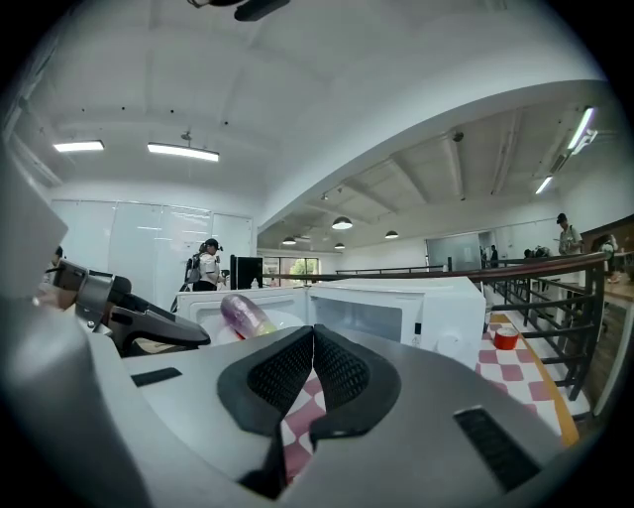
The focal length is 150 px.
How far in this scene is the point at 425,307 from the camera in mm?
201

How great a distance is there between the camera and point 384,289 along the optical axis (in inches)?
11.46

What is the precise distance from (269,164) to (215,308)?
3.849m

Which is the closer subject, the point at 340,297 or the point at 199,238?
the point at 340,297

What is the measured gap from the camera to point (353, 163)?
4.825 ft

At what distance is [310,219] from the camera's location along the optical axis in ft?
19.265

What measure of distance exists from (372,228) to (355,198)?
1.771 m

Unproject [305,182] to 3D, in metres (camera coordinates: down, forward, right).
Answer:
(-1.033, 2.104, -0.155)

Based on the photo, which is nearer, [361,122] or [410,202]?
[361,122]

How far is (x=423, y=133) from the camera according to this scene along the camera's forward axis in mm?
939

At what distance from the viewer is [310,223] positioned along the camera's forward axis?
5932 mm

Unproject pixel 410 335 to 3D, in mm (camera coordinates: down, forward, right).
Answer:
(163, 239, 183)

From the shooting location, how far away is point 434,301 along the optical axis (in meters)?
0.191

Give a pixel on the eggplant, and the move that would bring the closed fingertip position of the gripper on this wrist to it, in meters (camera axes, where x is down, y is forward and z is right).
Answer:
(243,314), offset (0.036, 0.087, -0.097)

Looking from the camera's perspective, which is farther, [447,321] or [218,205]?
[218,205]

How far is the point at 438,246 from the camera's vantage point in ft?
15.298

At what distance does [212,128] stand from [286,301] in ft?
11.559

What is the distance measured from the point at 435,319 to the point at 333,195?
4895 mm

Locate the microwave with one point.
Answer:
(397, 310)
